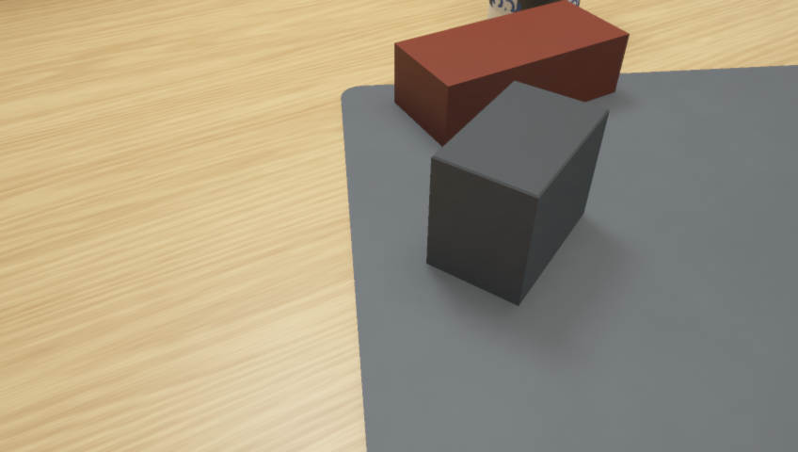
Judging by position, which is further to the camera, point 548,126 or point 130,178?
point 130,178

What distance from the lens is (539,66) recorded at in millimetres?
381

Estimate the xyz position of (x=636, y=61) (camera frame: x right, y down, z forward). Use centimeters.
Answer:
(17.0, -11.7, 46.8)

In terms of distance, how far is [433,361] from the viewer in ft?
0.879

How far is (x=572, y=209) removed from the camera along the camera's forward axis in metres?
0.310

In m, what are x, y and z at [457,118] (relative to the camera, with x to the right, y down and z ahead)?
(0.033, -0.061, 0.372)

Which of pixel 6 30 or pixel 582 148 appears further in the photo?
pixel 6 30

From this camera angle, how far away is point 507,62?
375mm

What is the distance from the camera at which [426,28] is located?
50.7cm

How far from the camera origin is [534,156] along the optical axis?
0.881ft

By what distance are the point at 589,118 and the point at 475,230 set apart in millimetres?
73

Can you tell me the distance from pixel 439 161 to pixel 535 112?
0.058 meters

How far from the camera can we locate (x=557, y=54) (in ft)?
1.258

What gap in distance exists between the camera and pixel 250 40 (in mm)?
490

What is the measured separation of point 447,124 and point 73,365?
0.729 feet

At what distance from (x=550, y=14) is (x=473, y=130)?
183 mm
